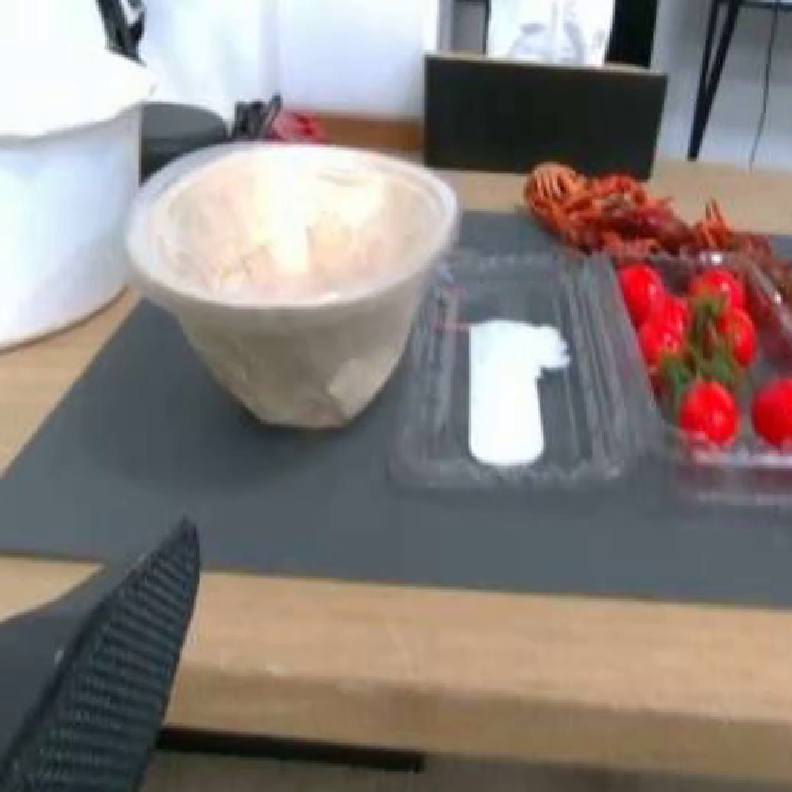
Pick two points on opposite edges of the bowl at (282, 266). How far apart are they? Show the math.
Real size ≈ 13.1 cm
Edge pixels: (137, 200), (411, 325)
Apparent size = √((411 - 137)² + (325 - 200)²) = 301 px
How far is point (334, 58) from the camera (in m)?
0.761
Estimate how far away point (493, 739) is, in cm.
23.9
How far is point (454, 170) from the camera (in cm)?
72.5
